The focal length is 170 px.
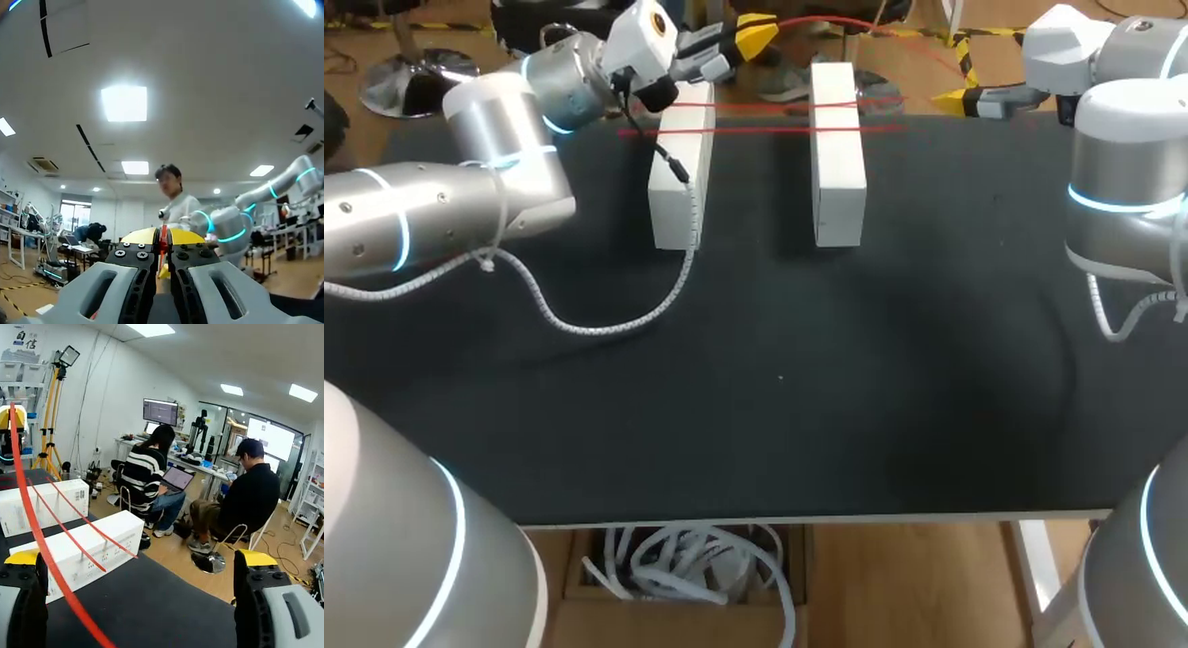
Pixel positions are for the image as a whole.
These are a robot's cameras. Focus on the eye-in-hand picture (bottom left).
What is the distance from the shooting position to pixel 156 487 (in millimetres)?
1147

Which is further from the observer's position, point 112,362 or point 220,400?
point 220,400

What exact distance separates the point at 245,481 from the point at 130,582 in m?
1.00

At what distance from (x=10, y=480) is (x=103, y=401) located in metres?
2.54

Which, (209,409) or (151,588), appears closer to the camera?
(151,588)

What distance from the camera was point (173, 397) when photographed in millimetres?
4190

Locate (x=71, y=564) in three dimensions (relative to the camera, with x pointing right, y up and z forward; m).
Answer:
(-0.143, -0.131, 0.222)

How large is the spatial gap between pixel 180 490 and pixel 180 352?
279.7cm

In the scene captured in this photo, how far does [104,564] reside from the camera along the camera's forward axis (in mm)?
298

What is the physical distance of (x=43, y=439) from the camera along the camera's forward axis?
4.883 ft

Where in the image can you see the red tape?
[46,558]

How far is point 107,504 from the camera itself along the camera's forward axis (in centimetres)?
211.5

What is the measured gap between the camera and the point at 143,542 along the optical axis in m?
1.58

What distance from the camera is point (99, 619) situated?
21.4cm

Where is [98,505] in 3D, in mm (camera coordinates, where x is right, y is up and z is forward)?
(-804, -259, 2017)

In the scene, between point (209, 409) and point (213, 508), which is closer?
point (213, 508)

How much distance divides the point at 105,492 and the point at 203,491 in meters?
1.42

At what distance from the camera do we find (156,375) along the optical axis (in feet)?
10.91
